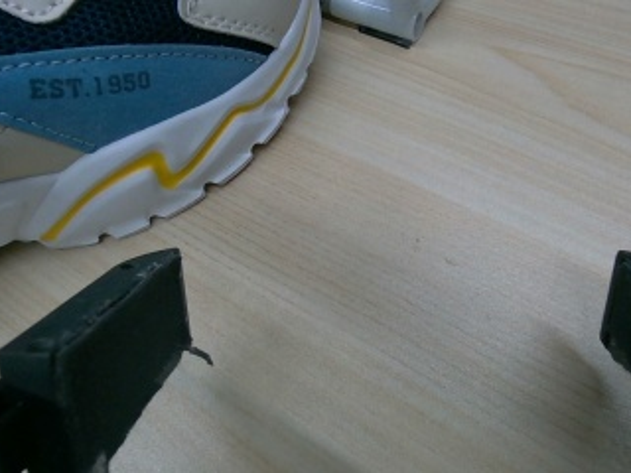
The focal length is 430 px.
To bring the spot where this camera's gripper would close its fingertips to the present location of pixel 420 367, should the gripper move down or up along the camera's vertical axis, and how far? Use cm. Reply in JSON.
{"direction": "down", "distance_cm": 2.5}

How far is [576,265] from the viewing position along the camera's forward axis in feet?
0.355

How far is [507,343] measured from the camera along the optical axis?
0.331ft

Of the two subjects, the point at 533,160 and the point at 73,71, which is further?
the point at 533,160

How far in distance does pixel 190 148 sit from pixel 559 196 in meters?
0.106

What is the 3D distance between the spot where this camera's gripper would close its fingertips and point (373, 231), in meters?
0.013

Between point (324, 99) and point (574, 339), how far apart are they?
10.8 centimetres

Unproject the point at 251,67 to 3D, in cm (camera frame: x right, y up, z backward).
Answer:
(-1.8, 4.9, -12.6)

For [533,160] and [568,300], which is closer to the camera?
[568,300]

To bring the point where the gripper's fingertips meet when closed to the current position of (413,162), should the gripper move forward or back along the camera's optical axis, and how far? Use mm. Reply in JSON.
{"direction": "forward", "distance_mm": 21}

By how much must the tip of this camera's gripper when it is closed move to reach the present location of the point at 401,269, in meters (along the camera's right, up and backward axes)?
(0.004, -0.002, -0.004)

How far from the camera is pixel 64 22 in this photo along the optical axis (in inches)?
3.93

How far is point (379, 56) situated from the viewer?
0.519ft

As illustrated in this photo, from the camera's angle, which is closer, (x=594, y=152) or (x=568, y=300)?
(x=568, y=300)

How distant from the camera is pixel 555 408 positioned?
9.2 centimetres

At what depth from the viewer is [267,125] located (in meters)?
0.136

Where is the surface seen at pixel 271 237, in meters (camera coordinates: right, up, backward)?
(-0.012, 0.000, -0.126)

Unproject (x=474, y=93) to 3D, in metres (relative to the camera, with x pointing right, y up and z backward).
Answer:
(0.055, 0.049, -0.143)

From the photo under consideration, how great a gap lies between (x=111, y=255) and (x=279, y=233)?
0.049 metres

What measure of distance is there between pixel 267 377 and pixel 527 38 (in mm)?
150

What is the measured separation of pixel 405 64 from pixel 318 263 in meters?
0.085

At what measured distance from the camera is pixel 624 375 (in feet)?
0.307

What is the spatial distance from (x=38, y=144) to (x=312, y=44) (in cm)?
8.5

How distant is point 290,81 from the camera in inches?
5.42

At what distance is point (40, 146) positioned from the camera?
10.6 centimetres
